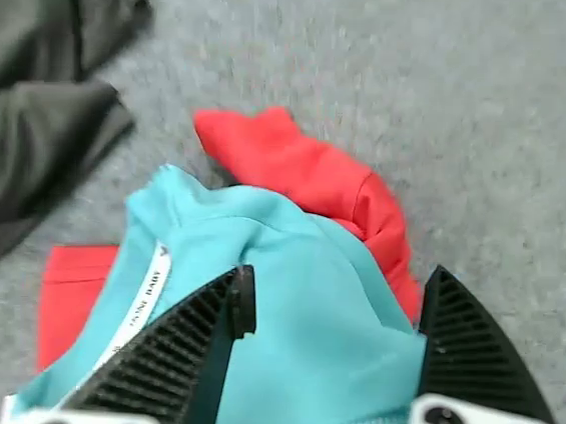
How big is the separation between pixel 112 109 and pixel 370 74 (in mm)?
153

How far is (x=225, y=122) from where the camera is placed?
0.23 meters

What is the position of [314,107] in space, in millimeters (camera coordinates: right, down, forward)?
(18, -62, 271)

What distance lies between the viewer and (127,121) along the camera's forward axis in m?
0.25

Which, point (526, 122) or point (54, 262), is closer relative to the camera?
point (54, 262)

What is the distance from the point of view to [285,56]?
27.4 cm

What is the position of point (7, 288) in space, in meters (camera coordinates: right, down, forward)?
(-0.135, 0.037, 0.222)

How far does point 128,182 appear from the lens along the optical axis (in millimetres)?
241

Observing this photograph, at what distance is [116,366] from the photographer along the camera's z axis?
87 millimetres

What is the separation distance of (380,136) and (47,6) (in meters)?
0.20

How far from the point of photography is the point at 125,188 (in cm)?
24.0

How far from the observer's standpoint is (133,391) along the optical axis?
8.3cm

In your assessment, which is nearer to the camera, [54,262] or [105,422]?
[105,422]

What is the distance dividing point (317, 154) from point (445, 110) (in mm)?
104

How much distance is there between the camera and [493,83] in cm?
29.3

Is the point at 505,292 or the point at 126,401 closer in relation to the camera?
the point at 126,401

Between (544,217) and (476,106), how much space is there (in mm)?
79
